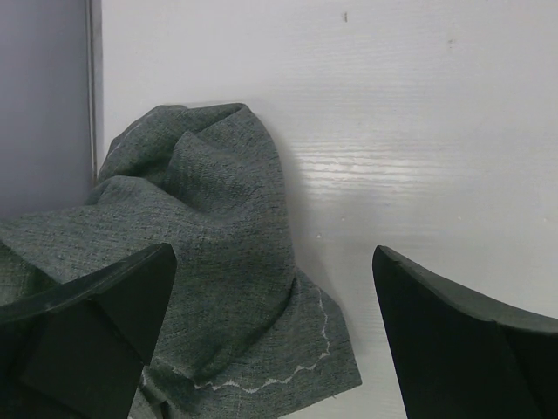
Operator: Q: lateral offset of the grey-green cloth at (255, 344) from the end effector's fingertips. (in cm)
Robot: 1.1cm left
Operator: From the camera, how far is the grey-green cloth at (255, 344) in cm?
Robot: 19.8cm
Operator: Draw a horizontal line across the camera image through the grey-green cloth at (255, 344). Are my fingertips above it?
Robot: yes
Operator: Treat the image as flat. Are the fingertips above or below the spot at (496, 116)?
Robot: below
